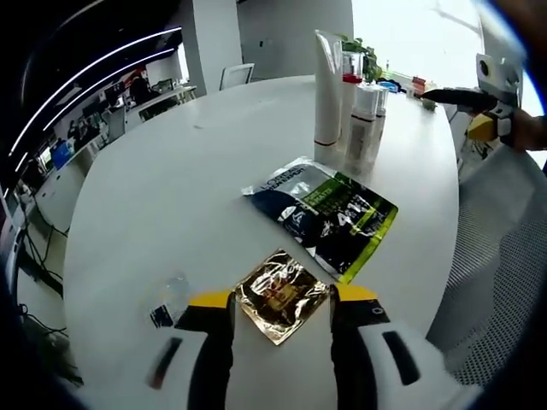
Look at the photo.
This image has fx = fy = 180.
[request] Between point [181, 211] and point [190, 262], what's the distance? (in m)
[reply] 0.079 meters
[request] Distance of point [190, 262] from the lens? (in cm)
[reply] 15.9 centimeters
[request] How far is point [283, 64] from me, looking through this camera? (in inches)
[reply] 92.5 inches
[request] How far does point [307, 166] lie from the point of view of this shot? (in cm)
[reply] 24.6 centimeters
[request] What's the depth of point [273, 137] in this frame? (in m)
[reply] 0.333 meters
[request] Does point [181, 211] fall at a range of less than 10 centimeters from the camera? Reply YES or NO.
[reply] NO
